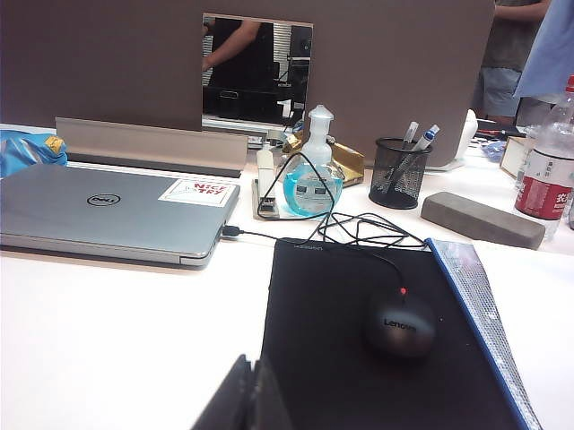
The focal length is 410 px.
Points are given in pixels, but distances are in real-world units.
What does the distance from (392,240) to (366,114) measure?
0.341 metres

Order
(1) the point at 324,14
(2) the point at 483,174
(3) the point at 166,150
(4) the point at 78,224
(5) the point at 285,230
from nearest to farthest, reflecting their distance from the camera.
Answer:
(4) the point at 78,224
(5) the point at 285,230
(1) the point at 324,14
(3) the point at 166,150
(2) the point at 483,174

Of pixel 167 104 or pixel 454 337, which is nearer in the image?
pixel 454 337

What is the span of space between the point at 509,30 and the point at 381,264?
245.6 cm

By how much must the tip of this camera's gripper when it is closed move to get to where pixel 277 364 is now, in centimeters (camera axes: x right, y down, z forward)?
(-0.3, 8.4, 23.4)

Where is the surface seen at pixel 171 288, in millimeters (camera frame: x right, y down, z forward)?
(-122, 75, 414)

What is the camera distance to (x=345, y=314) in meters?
0.394

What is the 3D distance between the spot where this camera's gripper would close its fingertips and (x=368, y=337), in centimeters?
27.8

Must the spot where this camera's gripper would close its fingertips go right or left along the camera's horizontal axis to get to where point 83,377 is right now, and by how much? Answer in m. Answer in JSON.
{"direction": "left", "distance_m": 0.145}

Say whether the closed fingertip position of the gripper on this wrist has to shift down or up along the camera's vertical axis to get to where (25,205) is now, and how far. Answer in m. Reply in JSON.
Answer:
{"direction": "up", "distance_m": 0.047}

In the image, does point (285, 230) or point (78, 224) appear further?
point (285, 230)

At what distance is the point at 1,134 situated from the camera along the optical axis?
0.717 m

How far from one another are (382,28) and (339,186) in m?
0.339

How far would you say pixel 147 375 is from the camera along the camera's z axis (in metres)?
0.310

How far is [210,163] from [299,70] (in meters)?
0.246

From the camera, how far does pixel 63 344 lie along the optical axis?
33.1cm

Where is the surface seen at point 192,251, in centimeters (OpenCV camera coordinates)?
(-10.8, 4.1, 44.1)

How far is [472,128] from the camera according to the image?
0.914m

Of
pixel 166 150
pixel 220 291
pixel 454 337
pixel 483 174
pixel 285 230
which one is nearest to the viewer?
pixel 454 337

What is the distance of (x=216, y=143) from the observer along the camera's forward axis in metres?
0.790

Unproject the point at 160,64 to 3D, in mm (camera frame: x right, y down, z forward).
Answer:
(-247, -282, 771)

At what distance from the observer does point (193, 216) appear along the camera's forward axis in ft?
1.709

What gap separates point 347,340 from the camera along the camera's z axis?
36.0 centimetres

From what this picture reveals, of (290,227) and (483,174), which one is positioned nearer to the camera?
(290,227)

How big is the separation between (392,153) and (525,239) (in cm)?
22.7

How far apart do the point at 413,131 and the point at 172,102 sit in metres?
0.459

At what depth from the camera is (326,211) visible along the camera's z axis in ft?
1.980
